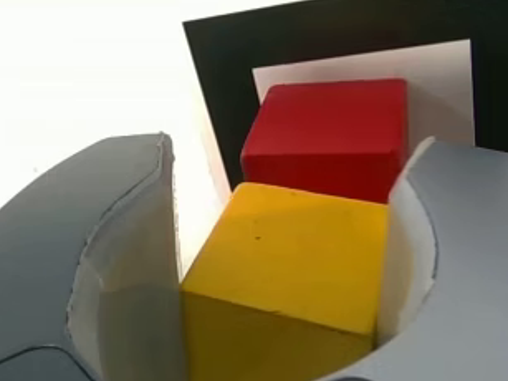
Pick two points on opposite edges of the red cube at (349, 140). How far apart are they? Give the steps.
Physical span ≈ 4.1 cm
Edge pixels: (247, 140), (407, 140)
Span in pixels = 407 − 247 = 160 px
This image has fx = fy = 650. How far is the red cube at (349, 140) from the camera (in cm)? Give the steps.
Depth = focal length × physical span ÷ span in pixels = 650 × 4.1 ÷ 160 = 16.7 cm
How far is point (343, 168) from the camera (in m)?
0.164
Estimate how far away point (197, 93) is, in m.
0.209
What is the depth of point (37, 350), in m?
0.074
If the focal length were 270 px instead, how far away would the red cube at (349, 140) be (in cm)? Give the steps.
Depth = focal length × physical span ÷ span in pixels = 270 × 4.1 ÷ 160 = 6.9 cm
